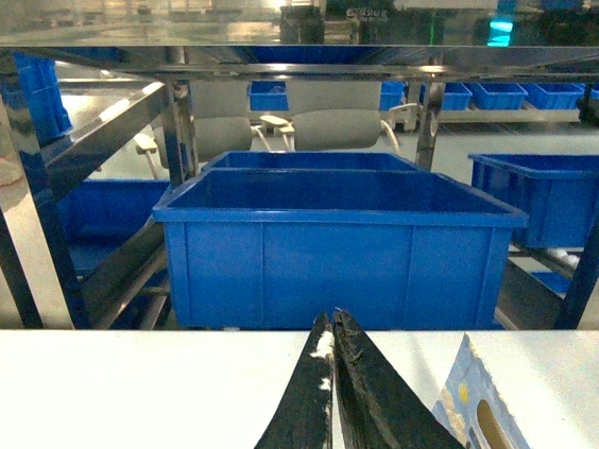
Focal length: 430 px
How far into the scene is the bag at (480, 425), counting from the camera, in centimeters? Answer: about 26.9 centimeters
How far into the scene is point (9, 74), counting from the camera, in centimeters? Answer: about 39.6 centimeters
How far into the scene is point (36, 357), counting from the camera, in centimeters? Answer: about 46.1 centimeters
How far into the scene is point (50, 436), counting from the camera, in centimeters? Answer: about 38.0 centimeters
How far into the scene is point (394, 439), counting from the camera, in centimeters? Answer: about 6.2 centimeters
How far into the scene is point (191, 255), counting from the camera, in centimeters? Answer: about 54.6 centimeters
